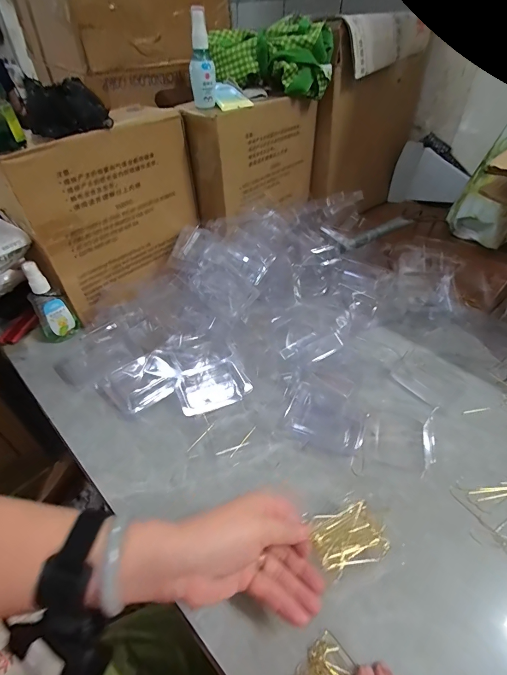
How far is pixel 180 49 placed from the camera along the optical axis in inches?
27.21

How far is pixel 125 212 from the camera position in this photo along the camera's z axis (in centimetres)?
55.4

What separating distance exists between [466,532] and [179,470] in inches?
11.96

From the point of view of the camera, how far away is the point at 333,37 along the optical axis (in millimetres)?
604

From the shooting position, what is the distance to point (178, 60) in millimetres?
683

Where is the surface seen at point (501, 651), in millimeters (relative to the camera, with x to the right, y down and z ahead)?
(200, 254, 280)

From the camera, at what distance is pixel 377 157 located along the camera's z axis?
848 mm

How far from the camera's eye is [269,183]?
27.08 inches

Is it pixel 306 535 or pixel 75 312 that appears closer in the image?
pixel 306 535

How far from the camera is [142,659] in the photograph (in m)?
0.39

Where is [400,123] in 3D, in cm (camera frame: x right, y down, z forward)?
(36.4, -53.0, 84.8)

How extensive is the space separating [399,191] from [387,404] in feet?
2.42

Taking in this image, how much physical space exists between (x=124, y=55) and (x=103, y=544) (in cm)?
78.9

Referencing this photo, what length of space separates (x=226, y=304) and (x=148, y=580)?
14.96 inches

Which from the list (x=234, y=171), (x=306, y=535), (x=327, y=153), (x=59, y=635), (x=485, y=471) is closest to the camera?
(x=59, y=635)

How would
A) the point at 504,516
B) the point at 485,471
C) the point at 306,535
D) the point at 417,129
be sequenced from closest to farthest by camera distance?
the point at 306,535, the point at 504,516, the point at 485,471, the point at 417,129

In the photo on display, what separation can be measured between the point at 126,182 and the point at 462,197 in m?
0.69

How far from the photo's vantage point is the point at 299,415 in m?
0.44

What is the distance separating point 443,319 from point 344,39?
530 mm

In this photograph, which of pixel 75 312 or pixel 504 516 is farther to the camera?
pixel 75 312

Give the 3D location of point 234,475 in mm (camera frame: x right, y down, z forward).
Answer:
(-21, 157, 393)

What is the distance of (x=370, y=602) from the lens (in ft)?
0.99

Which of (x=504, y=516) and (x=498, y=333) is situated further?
(x=498, y=333)
